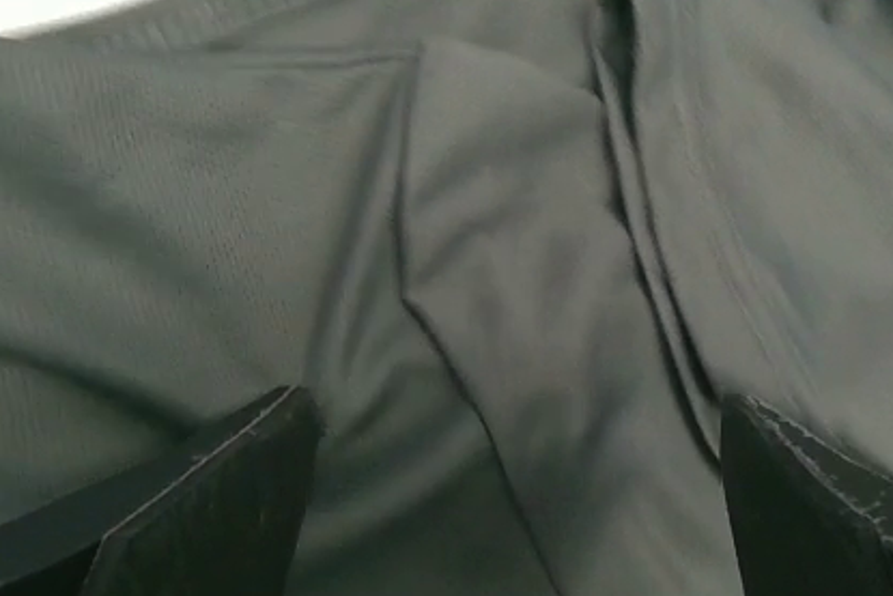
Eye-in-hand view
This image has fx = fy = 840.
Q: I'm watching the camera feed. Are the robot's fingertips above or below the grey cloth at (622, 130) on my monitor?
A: In the picture, the robot's fingertips are below the grey cloth at (622, 130).
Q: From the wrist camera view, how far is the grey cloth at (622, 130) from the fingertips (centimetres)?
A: About 7.6 cm straight-line.
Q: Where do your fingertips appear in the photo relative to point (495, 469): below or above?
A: The fingertips appear above point (495, 469) in the photo.
